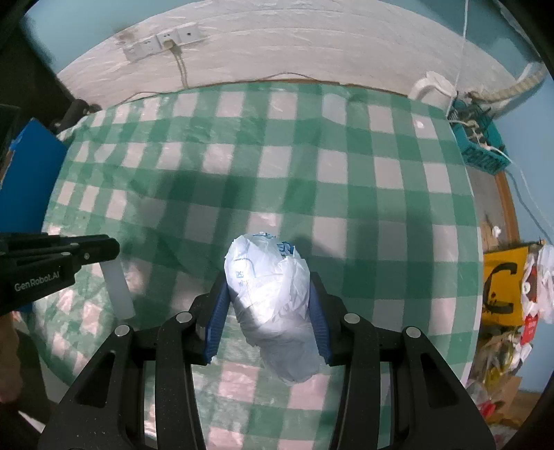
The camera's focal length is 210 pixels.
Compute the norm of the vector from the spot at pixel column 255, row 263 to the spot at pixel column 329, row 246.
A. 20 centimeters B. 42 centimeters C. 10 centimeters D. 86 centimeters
C.
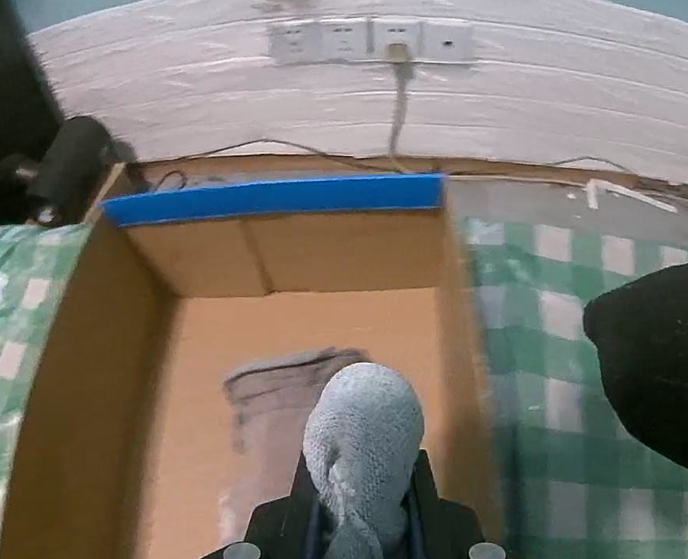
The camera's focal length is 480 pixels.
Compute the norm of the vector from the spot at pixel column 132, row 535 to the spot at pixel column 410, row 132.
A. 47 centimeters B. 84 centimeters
B.
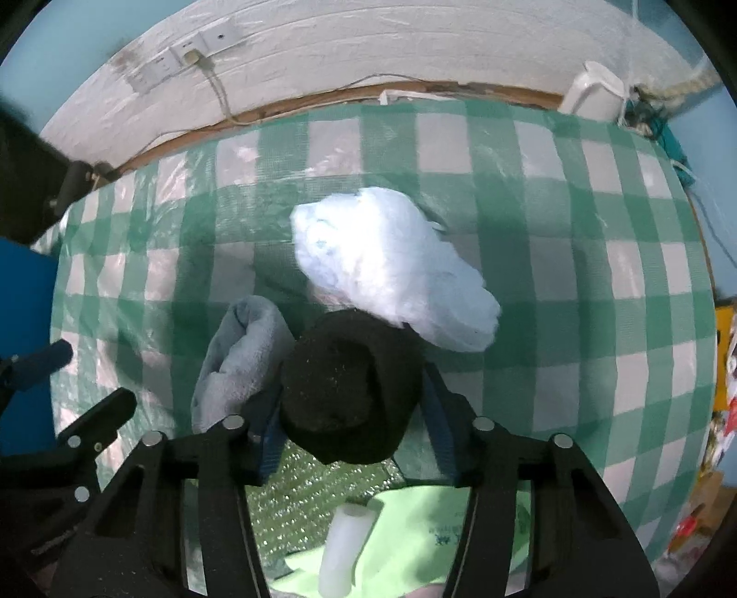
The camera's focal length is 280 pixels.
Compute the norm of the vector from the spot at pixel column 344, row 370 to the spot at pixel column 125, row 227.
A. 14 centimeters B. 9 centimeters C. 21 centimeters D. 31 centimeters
C.
